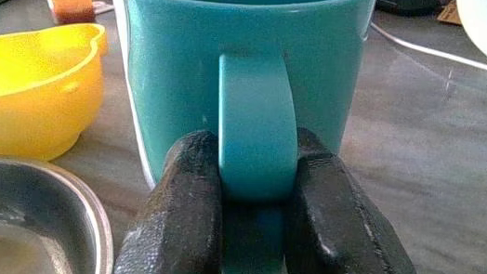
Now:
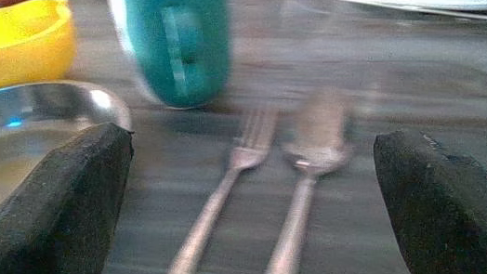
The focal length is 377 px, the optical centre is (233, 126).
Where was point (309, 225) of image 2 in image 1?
out of view
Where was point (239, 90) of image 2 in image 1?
hidden
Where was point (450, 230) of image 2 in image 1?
on the gripper
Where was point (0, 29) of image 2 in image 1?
[8, 57]
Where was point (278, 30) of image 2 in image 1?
[397, 111]
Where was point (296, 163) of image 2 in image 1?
out of view
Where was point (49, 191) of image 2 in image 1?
on the gripper
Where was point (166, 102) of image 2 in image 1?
hidden
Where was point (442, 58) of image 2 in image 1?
out of view
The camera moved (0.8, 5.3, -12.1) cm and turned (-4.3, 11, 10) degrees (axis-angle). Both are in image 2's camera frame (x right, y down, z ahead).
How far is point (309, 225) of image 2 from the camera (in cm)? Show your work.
Same point in image 1: out of view, so can't triangulate
Depth ≈ 17.7 cm
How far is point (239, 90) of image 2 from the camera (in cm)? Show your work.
Same point in image 1: hidden, so can't triangulate
Depth ≈ 28.2 cm
